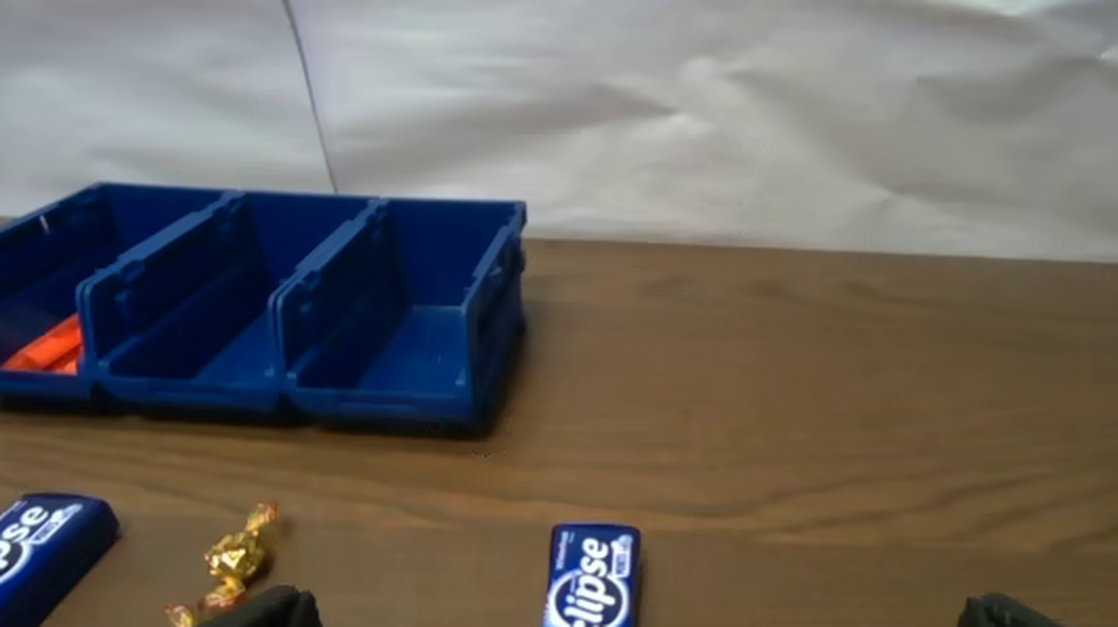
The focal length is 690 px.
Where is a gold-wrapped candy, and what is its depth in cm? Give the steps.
Location: (240, 554)
Edges: (205, 553), (247, 584)
Apparent span = √((247 - 205)² + (584 - 553)²) = 52 px
True span ≈ 2.2 cm
Depth = focal length × true span / apparent span = 690 × 2.2 / 52 = 29.2 cm
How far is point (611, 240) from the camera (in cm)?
60.5
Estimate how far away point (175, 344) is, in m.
0.397
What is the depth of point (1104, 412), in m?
0.421
